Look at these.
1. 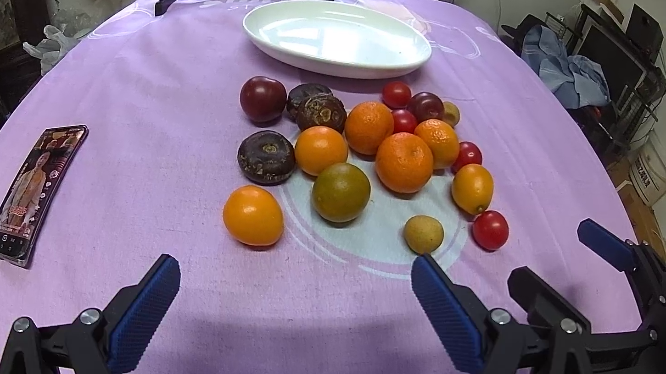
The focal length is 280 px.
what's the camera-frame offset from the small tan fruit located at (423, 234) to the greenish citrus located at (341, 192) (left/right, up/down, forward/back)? Left by 5.4 centimeters, up by 2.7 centimeters, forward by 0.4 centimeters
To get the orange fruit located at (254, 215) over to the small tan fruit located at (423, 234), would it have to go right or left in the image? Right
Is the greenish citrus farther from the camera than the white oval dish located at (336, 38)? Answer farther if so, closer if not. Closer
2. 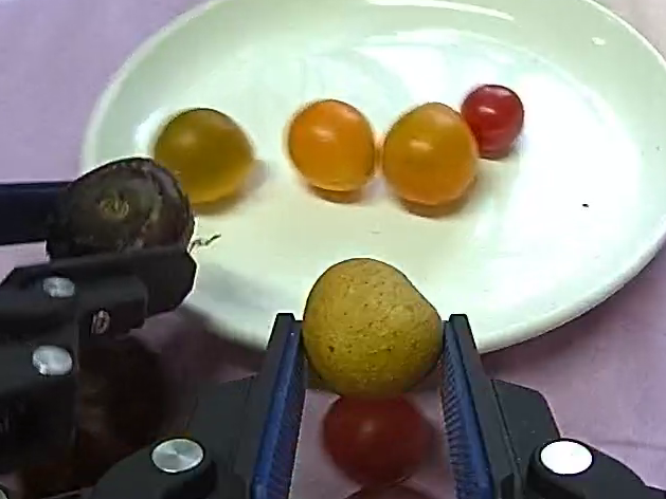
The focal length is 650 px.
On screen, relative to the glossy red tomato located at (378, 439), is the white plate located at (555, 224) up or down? Up
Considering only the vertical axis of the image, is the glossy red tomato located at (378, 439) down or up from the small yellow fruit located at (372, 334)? Down
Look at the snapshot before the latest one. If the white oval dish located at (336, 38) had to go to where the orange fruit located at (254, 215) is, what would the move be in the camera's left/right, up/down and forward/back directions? Left by 8.3 centimeters, down by 22.3 centimeters, back by 20.7 centimeters
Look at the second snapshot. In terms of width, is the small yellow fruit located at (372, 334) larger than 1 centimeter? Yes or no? Yes
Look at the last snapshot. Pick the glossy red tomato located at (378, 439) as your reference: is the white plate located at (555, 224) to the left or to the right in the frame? Right
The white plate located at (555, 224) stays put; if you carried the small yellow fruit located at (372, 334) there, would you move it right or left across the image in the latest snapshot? Right
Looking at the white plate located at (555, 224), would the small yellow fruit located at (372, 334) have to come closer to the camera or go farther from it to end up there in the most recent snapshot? Farther
